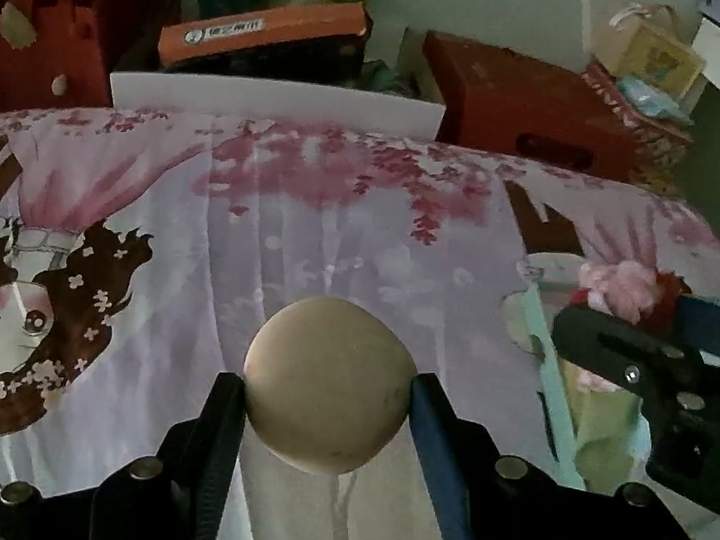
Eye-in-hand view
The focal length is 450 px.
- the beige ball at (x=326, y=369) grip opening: 4.6 centimetres
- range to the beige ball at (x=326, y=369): 11.2 centimetres
